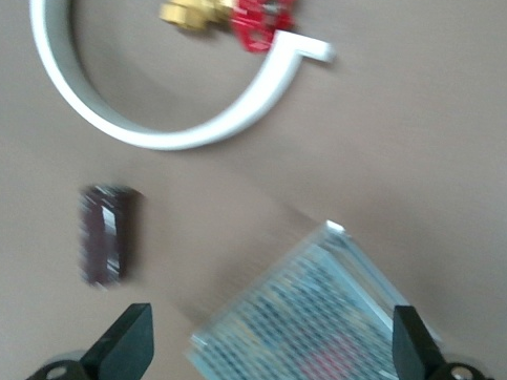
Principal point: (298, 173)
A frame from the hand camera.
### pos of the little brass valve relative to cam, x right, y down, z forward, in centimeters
(-2.1, -8.7, 20.6)

